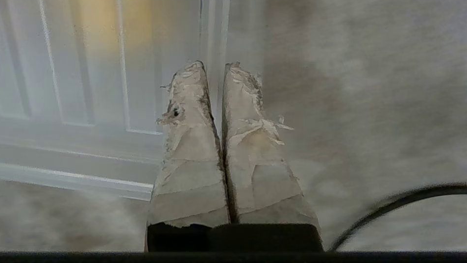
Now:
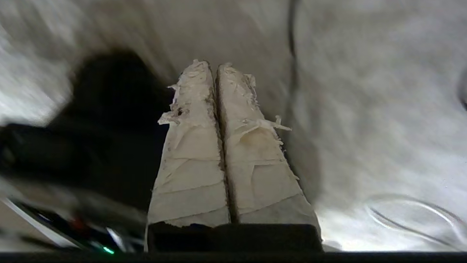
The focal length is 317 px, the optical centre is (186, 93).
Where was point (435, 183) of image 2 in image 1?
out of view
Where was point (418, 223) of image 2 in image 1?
out of view
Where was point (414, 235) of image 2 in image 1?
out of view
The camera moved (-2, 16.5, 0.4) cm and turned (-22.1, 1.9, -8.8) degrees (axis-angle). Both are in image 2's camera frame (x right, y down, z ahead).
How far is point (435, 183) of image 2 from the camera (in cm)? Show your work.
In image 1: out of view, so can't triangulate
Depth by eye ~ 51.1 cm
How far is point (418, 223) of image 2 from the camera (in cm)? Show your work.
In image 1: out of view, so can't triangulate
Depth by eye ~ 61.8 cm
